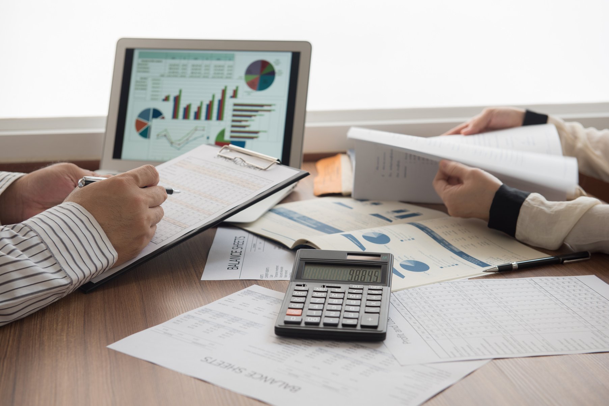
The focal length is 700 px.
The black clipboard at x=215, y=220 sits 76.9 centimeters from the camera.
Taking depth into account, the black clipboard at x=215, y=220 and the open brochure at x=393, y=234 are 21.6 centimeters apart.
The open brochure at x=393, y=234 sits 84.0 centimeters from the camera.
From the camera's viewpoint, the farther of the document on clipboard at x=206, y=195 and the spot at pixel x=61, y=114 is the spot at pixel x=61, y=114.
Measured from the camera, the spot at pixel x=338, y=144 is 120.5 centimeters away.
